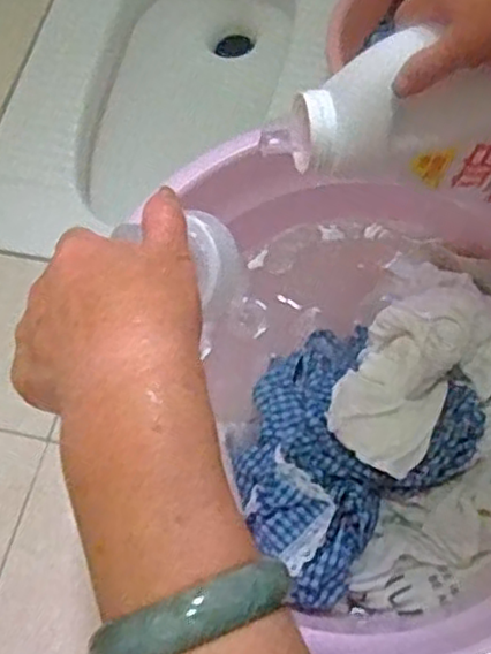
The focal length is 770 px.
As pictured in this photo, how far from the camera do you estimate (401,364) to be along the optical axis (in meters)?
0.67

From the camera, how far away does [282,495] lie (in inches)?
26.11

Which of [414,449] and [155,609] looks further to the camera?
[414,449]

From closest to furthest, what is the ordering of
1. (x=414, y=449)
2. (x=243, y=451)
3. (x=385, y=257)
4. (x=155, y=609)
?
(x=155, y=609), (x=414, y=449), (x=243, y=451), (x=385, y=257)

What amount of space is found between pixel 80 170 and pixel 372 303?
40.7cm

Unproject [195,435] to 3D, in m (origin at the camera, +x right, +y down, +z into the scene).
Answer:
(-0.016, 0.035, 0.271)

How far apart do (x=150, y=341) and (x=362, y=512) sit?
0.43 m

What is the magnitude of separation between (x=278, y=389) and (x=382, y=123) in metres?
0.32

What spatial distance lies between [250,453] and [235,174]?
0.27 metres

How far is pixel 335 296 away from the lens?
0.81m

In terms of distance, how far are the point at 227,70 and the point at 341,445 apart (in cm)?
66.1

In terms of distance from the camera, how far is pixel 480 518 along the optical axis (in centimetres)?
65.4

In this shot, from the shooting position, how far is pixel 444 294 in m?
0.71

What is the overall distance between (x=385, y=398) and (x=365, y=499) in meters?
0.09

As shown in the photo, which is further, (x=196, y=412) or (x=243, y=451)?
(x=243, y=451)

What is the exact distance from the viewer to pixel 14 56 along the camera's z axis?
99.1cm

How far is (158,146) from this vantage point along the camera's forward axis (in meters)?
1.14

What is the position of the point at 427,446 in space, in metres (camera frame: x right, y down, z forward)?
(0.152, 0.097, 0.655)

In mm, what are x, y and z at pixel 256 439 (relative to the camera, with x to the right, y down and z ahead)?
(12, 98, 721)

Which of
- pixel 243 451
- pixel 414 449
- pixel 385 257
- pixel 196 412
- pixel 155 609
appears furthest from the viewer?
pixel 385 257

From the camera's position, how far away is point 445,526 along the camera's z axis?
674 millimetres

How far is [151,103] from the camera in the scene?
111.2cm
